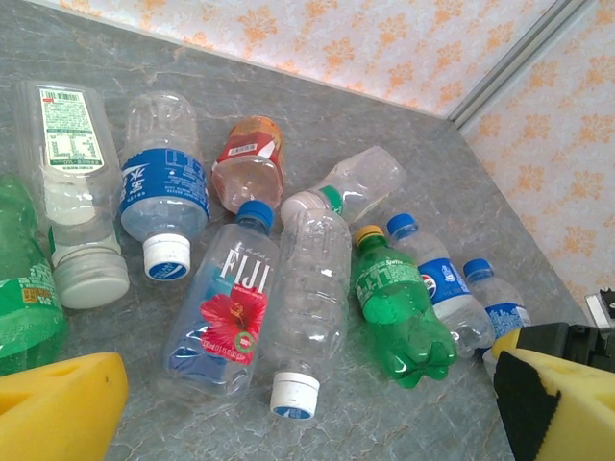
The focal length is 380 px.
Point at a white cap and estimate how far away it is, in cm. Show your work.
Location: (295, 389)
Opposite edges: (290, 418), (298, 372)
Span in pixels = √((298 − 290)² + (418 − 372)²) = 47 px
Actual span ≈ 3.0 cm
Depth = focal length × actual span / span in pixels = 380 × 3.0 / 47 = 24.3 cm
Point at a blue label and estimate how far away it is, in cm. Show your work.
Location: (157, 172)
Opposite edges: (123, 179), (206, 183)
Span in pixels = √((206 − 123)² + (183 − 179)²) = 83 px
Actual span ≈ 5.7 cm
Depth = focal length × actual span / span in pixels = 380 × 5.7 / 83 = 26.1 cm
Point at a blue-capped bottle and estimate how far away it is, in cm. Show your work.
Location: (165, 201)
Opposite edges: (124, 185), (206, 185)
Span in pixels = 206 − 124 = 82 px
Actual span ≈ 5.6 cm
Depth = focal length × actual span / span in pixels = 380 × 5.6 / 82 = 26.0 cm
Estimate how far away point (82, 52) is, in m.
0.384
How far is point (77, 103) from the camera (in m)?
0.267
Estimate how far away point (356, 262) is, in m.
0.394
